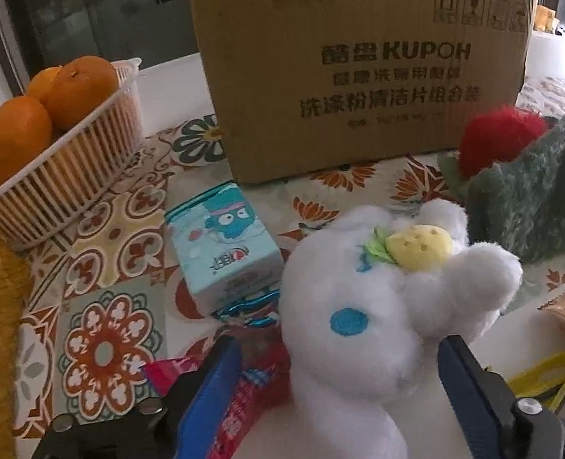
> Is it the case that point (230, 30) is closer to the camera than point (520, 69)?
Yes
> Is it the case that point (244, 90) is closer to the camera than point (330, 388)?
No
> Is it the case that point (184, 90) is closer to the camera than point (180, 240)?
No
